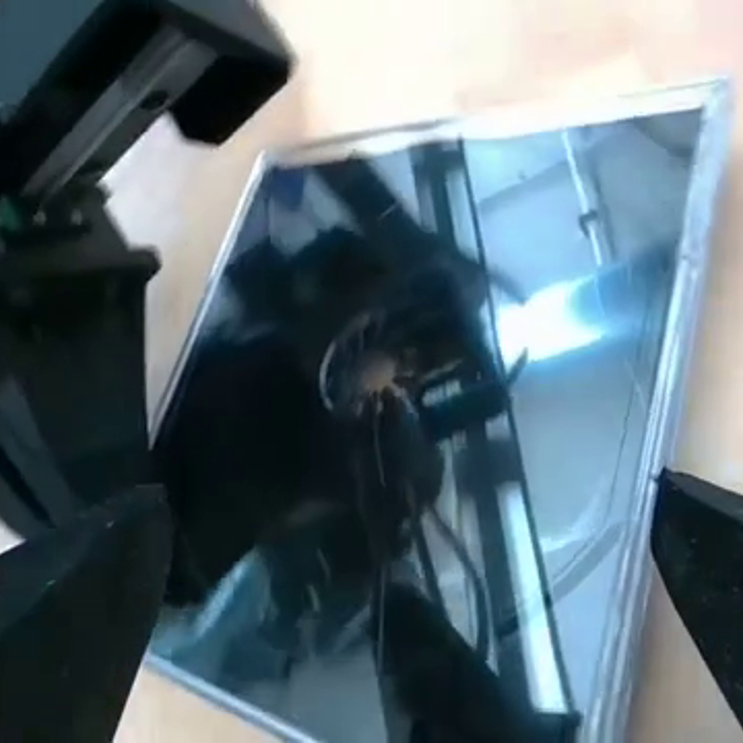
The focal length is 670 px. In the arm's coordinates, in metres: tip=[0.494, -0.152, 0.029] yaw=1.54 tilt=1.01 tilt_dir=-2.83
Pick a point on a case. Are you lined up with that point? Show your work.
Case: pixel (415, 415)
Where the gripper would land if lowered vertically: (464, 548)
Error right in the image ≈ -0.006 m
Error up in the image ≈ 0.029 m
Image right, in the arm's axes = (cos(yaw), sin(yaw)) = (cos(1.54), sin(1.54)) = (0.031, 1.000)
Image up, in the arm's axes = (-sin(yaw), cos(yaw)) = (-1.000, 0.031)
Move = error right × image right + error up × image up = -0.006 × (0.031, 1.000) + 0.029 × (-1.000, 0.031) = (-0.029, -0.005) m
Goal = tip + move = (0.494, -0.152) + (-0.029, -0.005) = (0.465, -0.157) m
Length of the move = √((-0.029)² + (-0.005)²) = 0.029 m
Lined up (within 0.02 m)? 0.029 ≥ 0.02, so no
